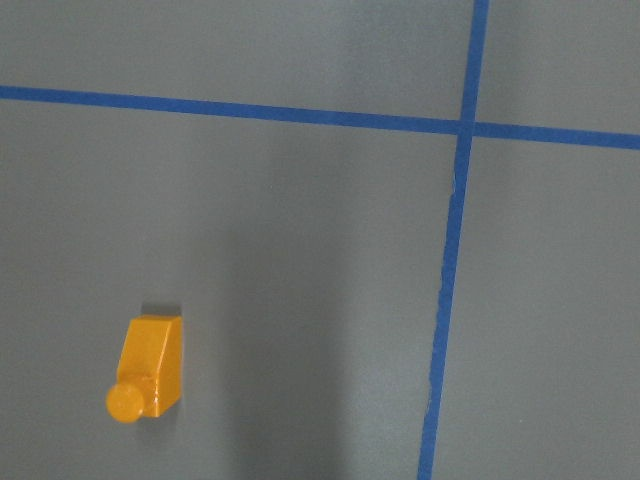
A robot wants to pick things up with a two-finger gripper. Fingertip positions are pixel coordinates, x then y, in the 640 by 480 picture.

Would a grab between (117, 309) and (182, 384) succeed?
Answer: No

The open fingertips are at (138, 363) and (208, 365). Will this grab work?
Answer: No

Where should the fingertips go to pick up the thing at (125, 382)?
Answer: [[115, 361], [184, 365]]

